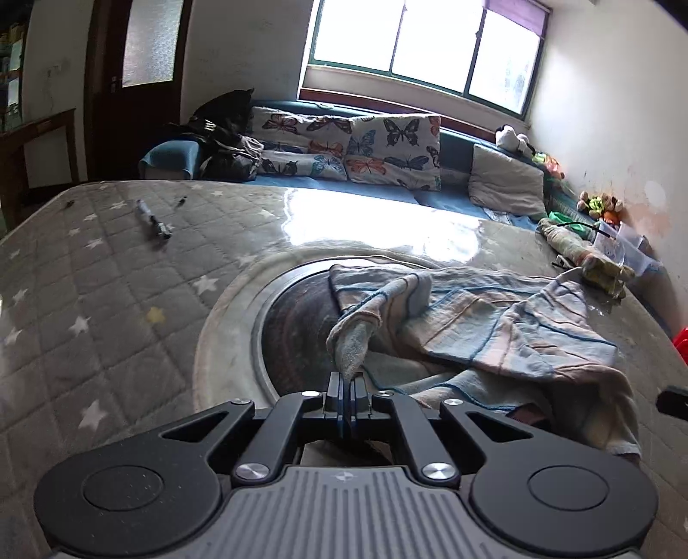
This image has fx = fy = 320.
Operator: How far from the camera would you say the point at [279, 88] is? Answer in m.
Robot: 1.626 m
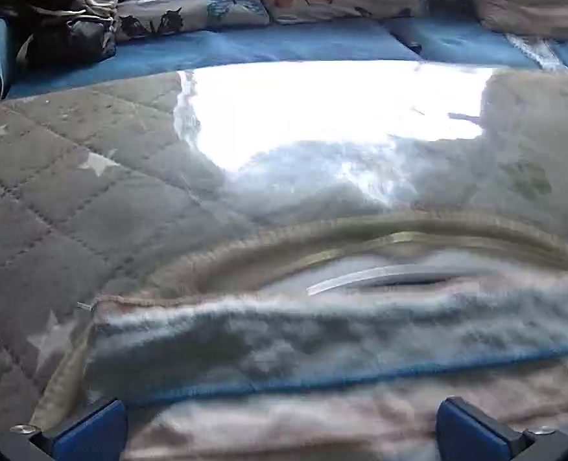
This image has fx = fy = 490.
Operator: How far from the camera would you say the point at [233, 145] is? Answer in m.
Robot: 0.267 m
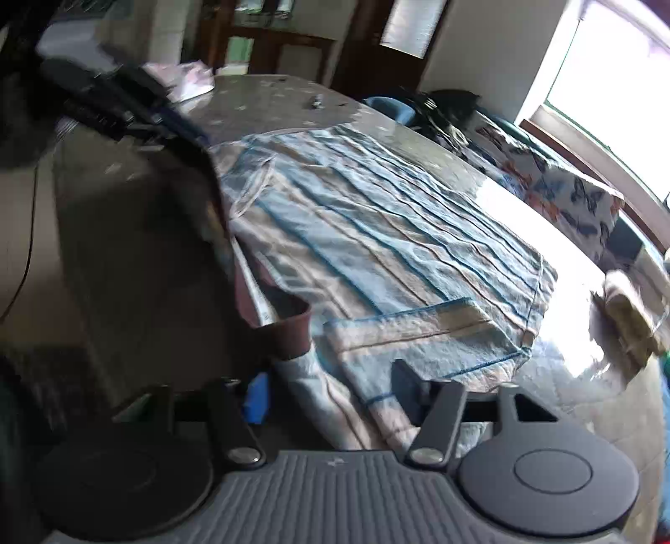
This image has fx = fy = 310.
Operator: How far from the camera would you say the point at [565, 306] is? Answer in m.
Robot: 0.328 m
